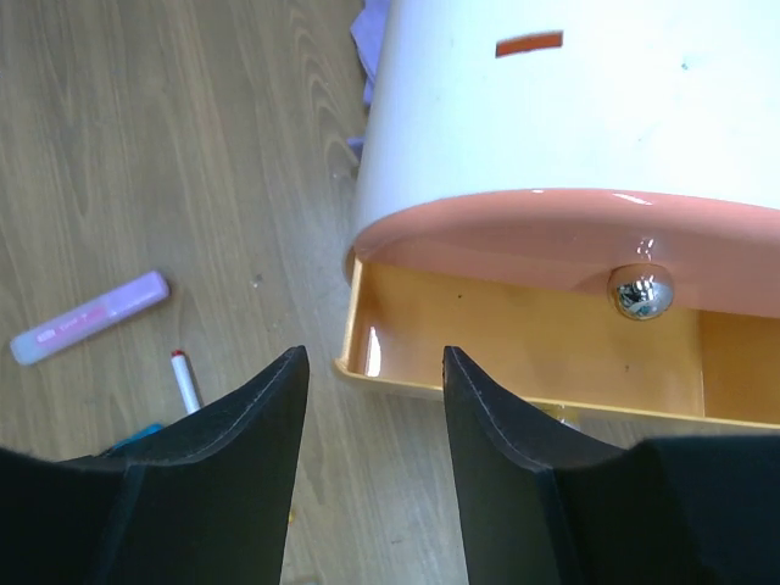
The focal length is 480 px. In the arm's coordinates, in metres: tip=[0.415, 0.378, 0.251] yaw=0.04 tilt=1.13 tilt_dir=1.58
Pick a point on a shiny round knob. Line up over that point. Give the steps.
Shiny round knob: at (640, 287)
Going straight down, the gripper lands at: (367, 377)
Gap right in the picture: about 0.098 m
Gap up in the picture: about 0.028 m
Picture right, in the arm's axes = (cos(yaw), sin(yaw)) = (cos(0.04), sin(0.04)) = (0.999, 0.040)
Picture up, in the arm's axes = (-sin(yaw), cos(yaw)) = (-0.040, 0.999)
Move = gap right * picture right + gap up * picture up = 0.098 * (0.999, 0.040) + 0.028 * (-0.040, 0.999) = (0.097, 0.032) m
Goal = tip + move = (0.415, 0.378) + (0.097, 0.032) = (0.512, 0.410) m
Distance to move = sqrt(0.097^2 + 0.032^2) = 0.102 m
Already lined up (within 0.02 m)? 0.102 >= 0.02, so no
